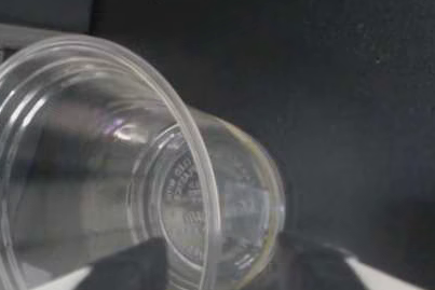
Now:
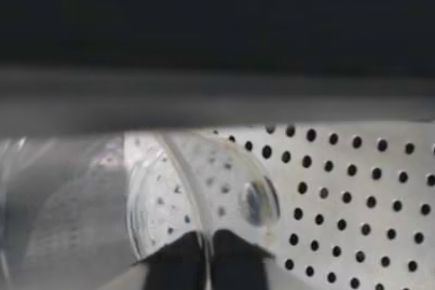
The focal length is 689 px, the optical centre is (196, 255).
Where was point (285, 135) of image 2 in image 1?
out of view
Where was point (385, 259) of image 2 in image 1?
out of view
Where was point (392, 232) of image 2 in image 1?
out of view
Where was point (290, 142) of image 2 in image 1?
out of view
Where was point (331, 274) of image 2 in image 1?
out of view
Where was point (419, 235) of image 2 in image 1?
out of view
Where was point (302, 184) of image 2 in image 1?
out of view
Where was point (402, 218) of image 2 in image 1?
out of view
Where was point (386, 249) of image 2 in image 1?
out of view
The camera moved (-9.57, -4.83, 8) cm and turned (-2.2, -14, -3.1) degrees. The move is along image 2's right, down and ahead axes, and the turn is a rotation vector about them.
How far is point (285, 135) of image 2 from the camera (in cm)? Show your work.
Match in image 1: out of view, so can't triangulate
Estimated depth ≈ 23.3 cm
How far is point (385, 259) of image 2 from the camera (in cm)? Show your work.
Match in image 1: out of view, so can't triangulate
Estimated depth ≈ 21.2 cm
